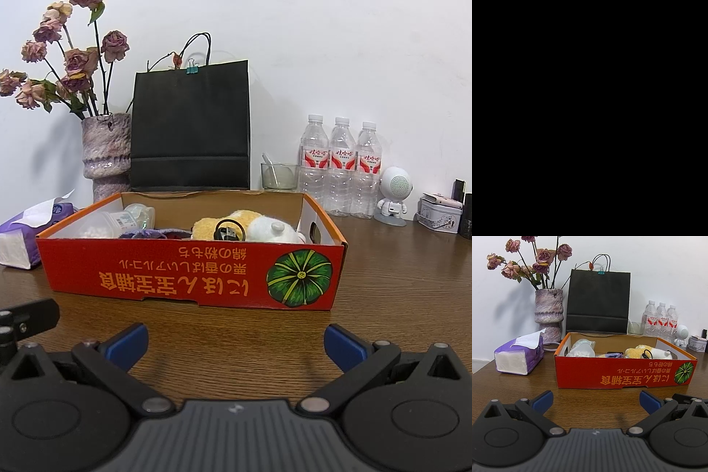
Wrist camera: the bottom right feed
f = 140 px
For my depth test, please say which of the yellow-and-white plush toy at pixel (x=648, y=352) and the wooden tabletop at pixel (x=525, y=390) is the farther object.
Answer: the yellow-and-white plush toy
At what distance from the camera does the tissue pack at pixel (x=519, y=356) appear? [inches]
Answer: 11.2 in
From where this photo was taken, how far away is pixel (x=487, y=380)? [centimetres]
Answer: 26.4 cm
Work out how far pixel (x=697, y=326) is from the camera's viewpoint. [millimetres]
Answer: 628 mm
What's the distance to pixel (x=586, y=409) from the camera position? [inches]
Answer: 8.3 in
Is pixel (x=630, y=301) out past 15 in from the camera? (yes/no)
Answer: yes
